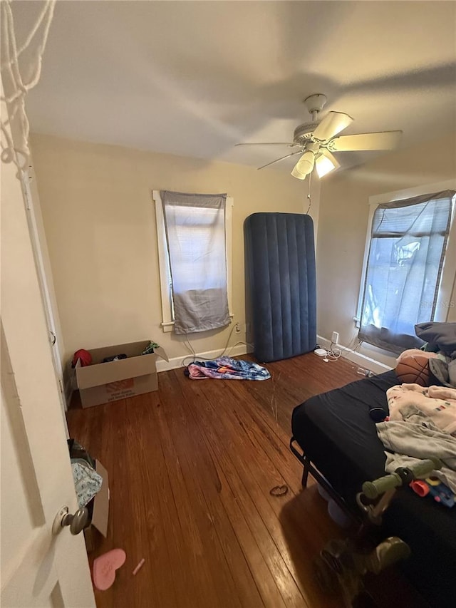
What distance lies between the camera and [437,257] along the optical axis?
224cm

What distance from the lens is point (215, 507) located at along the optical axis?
1396 millimetres

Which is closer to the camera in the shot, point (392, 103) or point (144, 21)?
point (144, 21)

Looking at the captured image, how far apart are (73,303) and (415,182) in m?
3.55

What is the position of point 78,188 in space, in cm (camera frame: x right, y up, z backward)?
(-139, 107, -227)

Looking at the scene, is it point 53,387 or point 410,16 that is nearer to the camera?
point 53,387

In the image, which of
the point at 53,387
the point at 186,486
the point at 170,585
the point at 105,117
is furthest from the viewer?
the point at 105,117

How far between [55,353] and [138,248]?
4.08 ft

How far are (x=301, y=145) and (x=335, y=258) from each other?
1.68m

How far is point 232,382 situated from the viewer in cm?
268

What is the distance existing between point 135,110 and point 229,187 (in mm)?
1293

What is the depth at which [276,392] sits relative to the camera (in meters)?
2.49

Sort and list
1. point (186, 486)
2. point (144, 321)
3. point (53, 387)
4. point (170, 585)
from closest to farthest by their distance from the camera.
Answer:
point (53, 387) → point (170, 585) → point (186, 486) → point (144, 321)

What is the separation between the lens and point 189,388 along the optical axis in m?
2.57

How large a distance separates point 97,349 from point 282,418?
6.37 ft

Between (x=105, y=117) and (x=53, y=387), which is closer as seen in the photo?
(x=53, y=387)

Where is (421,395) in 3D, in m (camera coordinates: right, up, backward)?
(0.96, -0.46, -1.22)

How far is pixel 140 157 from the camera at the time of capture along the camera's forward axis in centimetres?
245

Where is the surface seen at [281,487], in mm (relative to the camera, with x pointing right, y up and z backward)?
(327, -1127, -1509)

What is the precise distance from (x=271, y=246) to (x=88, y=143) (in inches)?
82.6

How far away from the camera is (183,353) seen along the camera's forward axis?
302 centimetres

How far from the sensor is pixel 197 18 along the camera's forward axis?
111cm

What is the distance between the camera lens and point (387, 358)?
2742mm
